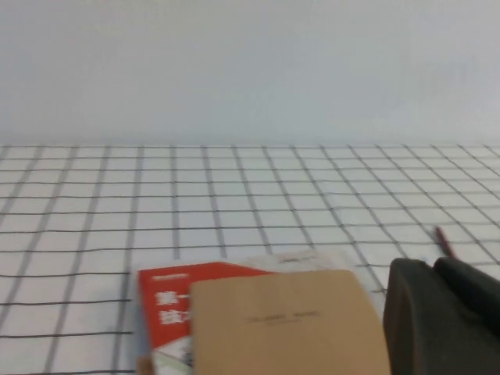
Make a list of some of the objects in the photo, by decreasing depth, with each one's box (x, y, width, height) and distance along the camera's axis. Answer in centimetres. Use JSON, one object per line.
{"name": "dark red stick", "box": [435, 227, 21, 32], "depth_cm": 51.9}
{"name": "brown cardboard box", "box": [191, 270, 199, 105], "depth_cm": 35.3}

